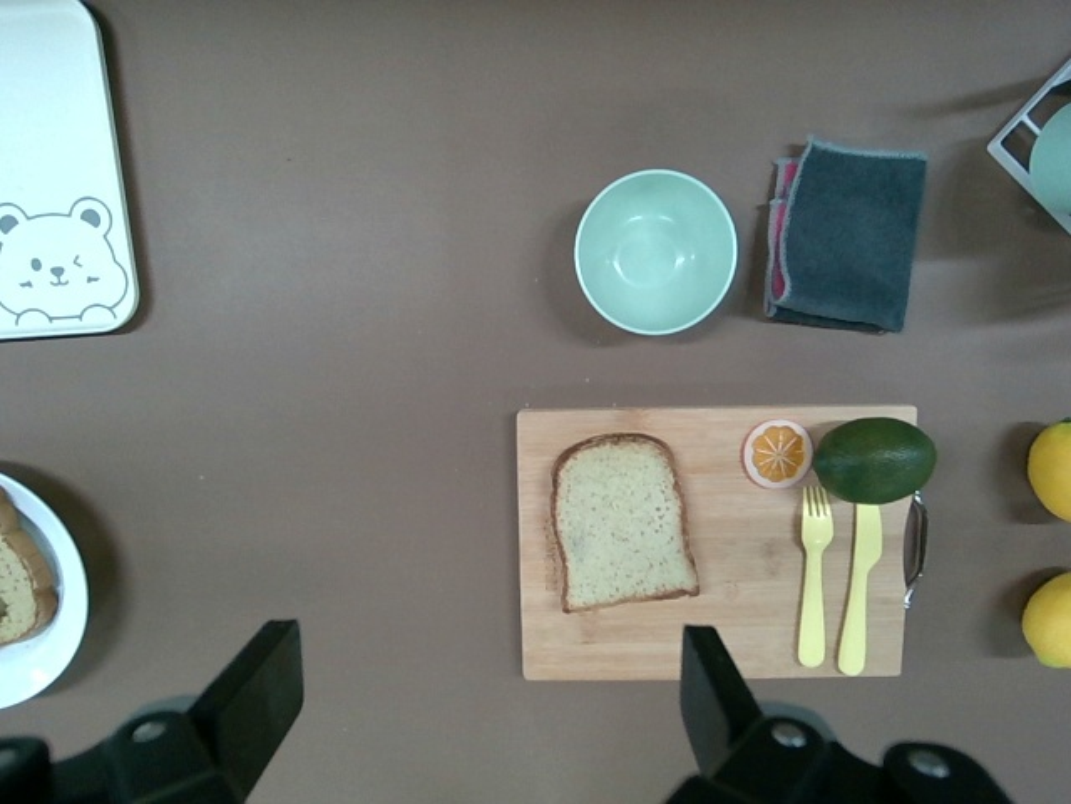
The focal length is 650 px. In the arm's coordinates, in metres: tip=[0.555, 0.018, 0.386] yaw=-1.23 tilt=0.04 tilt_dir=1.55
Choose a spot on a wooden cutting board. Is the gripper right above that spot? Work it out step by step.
Wooden cutting board: at (742, 523)
Spot straight below the gripper: (539, 430)
Error right in the picture ≈ 0.169 m
Error up in the picture ≈ -0.079 m
Picture right, in the arm's axes = (cos(yaw), sin(yaw)) = (cos(-1.23), sin(-1.23)) = (0.334, -0.942)
Picture up, in the arm's axes = (-sin(yaw), cos(yaw)) = (0.942, 0.334)
Move = error right × picture right + error up × picture up = 0.169 × (0.334, -0.942) + (-0.079) × (0.942, 0.334) = (-0.018, -0.186) m
Target = tip + move = (0.555, 0.018) + (-0.018, -0.186) = (0.537, -0.168) m
Distance to move = √((-0.018)² + (-0.186)²) = 0.187 m
Lined up (within 0.02 m)? 0.187 ≥ 0.02, so no
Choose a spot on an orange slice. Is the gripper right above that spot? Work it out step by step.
Orange slice: at (778, 451)
Spot straight below the gripper: (539, 430)
Error right in the picture ≈ 0.196 m
Error up in the picture ≈ -0.018 m
Picture right, in the arm's axes = (cos(yaw), sin(yaw)) = (cos(-1.23), sin(-1.23)) = (0.334, -0.942)
Picture up, in the arm's axes = (-sin(yaw), cos(yaw)) = (0.942, 0.334)
Move = error right × picture right + error up × picture up = 0.196 × (0.334, -0.942) + (-0.018) × (0.942, 0.334) = (0.049, -0.191) m
Target = tip + move = (0.555, 0.018) + (0.049, -0.191) = (0.604, -0.173) m
Distance to move = √(0.049² + (-0.191)²) = 0.197 m
Lined up (within 0.02 m)? 0.197 ≥ 0.02, so no
